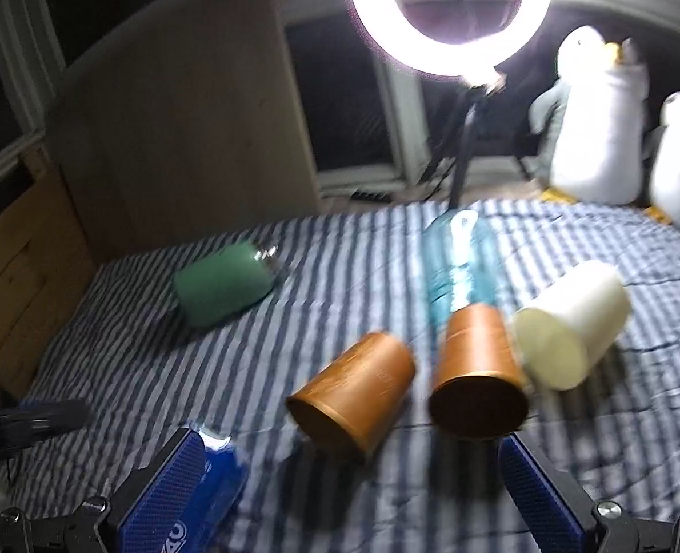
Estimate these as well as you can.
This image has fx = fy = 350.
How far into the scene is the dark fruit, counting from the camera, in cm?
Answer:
can't see any dark fruit
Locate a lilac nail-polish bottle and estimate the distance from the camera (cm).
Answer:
no lilac nail-polish bottle visible
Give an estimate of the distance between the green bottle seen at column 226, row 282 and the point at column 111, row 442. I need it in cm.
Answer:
21.9
